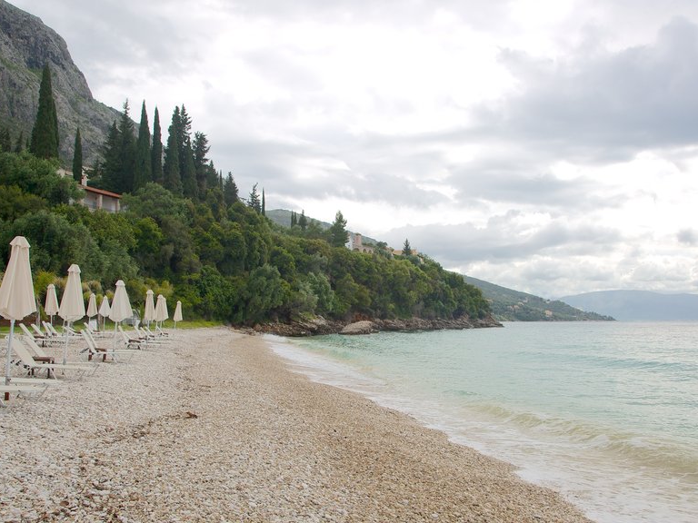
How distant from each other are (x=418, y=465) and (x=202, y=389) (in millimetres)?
7318

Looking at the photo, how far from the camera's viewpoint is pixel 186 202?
62.7 meters

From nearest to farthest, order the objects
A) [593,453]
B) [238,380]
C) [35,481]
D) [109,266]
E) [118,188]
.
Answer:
1. [35,481]
2. [593,453]
3. [238,380]
4. [109,266]
5. [118,188]

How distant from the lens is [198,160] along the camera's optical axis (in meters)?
78.2

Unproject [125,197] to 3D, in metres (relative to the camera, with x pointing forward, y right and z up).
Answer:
(59.58, -24.73, 7.09)

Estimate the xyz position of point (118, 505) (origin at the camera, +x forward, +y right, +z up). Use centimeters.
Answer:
(516, -221, -234)

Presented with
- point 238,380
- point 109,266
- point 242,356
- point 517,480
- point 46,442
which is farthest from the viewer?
point 109,266

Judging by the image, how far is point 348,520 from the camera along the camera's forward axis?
566cm

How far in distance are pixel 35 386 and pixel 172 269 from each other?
5079 centimetres

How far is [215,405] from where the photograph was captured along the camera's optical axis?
455 inches

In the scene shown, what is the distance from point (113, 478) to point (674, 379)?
89.1ft

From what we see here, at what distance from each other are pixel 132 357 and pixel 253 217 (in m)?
54.1

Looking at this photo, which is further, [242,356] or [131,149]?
[131,149]

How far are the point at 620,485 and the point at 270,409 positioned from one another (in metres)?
6.83

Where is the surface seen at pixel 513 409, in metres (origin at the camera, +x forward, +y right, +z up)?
(15.80, 4.83, -4.35)

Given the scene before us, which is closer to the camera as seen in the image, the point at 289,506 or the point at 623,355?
the point at 289,506

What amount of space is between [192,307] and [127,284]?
14.0 meters

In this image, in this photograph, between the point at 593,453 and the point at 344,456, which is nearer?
the point at 344,456

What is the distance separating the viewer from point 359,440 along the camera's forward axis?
9609mm

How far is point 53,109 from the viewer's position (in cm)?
6058

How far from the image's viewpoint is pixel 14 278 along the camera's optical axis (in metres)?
10.5

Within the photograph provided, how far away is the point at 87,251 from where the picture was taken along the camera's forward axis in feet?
132

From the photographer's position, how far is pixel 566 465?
9721 mm
